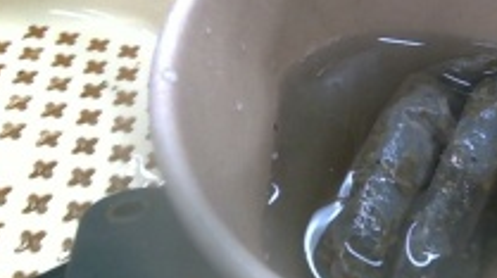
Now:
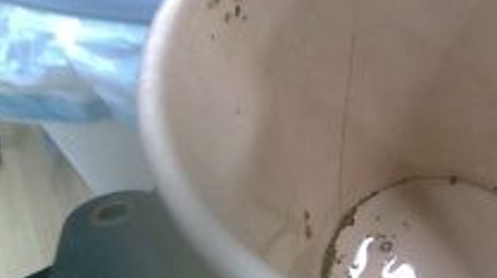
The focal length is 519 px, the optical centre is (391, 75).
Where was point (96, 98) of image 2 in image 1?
out of view
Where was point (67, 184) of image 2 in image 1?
out of view
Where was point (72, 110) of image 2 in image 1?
out of view
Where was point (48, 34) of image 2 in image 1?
out of view
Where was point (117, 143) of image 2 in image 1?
out of view
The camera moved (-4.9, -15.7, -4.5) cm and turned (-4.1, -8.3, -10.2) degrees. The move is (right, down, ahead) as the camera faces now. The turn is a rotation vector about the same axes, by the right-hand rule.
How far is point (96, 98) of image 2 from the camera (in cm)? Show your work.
In image 1: out of view, so can't triangulate
Depth by eye ~ 17.4 cm
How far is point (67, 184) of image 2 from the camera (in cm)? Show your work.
In image 1: out of view, so can't triangulate
Depth by eye ~ 35.4 cm
